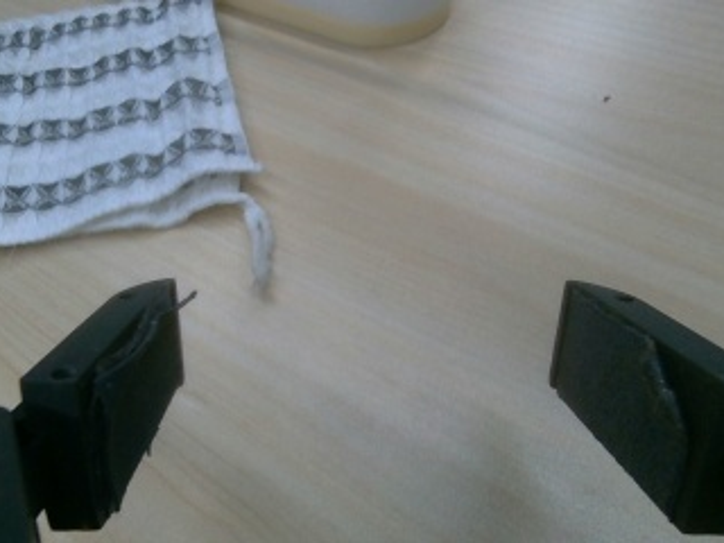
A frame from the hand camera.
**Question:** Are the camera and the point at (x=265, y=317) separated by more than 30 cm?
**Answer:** no

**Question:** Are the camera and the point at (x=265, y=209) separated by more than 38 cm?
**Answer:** no

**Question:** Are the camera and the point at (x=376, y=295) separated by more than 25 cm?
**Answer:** no

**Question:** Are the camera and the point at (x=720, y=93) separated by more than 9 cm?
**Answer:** yes

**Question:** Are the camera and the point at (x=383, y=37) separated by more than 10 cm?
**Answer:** yes

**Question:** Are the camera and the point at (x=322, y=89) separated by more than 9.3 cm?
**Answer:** yes

